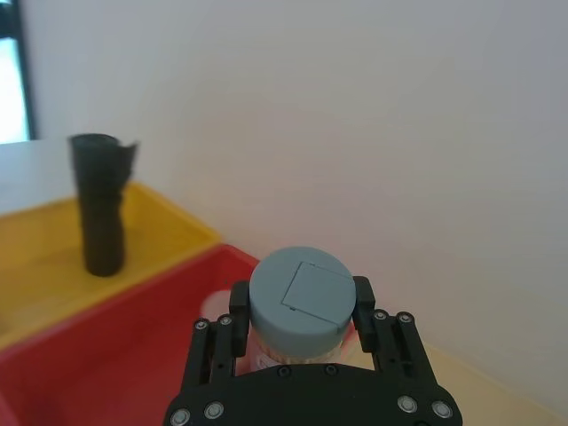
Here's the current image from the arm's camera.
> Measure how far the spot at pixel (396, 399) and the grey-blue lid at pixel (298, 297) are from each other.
2.4 inches
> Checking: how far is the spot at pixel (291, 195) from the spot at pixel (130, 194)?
8.7 inches
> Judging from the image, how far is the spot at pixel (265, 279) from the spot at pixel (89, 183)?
9.1 inches
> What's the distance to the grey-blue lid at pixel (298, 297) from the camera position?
6.1 inches
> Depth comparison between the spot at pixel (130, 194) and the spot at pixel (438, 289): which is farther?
the spot at pixel (130, 194)
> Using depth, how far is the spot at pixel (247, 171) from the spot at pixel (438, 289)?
10.1 inches
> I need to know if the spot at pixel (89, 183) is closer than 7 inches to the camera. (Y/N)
N
